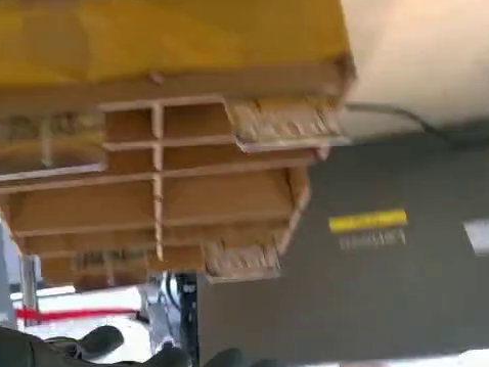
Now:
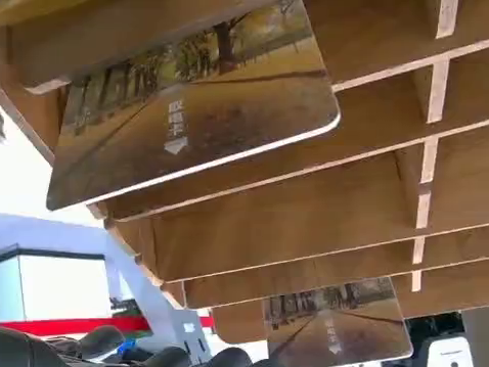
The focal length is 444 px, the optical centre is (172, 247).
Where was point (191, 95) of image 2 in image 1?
[53, 141]
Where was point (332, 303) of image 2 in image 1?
[113, 257]
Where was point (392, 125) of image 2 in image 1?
[142, 166]
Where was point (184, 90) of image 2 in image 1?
[50, 138]
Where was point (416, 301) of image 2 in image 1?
[160, 264]
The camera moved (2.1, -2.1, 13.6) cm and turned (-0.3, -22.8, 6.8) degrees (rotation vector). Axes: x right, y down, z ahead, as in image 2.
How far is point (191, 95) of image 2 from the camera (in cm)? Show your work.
Same point in image 1: (53, 141)
Lens distortion: small
Without the rotation = (53, 141) rotated by (0.3, 22.8, -6.8) degrees = (221, 146)
Shift in y = 146 - 95 = 51 px
Pixels from centre = 146 - 247 = -101 px
Depth = (focal length × move down - pixels from centre × move ahead) / shift = (444 × (-2.1) - (-101) × 13.6) / 51 = (-932.4 - (-1373.6)) / 51 = 441.2 / 51 = 8.7 cm
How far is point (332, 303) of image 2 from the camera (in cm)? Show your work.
Same point in image 1: (113, 257)
Lens distortion: small
Without the rotation = (113, 257) rotated by (0.3, 22.8, -6.8) degrees = (294, 251)
Shift in y = 251 - 303 = -52 px
Pixels from centre = 251 - 247 = 4 px
Depth = (focal length × move down - pixels from centre × move ahead) / shift = (444 × (-2.1) - 4 × 13.6) / (-52) = (-932.4 - 54.4) / (-52) = -986.8 / (-52) = 19.0 cm
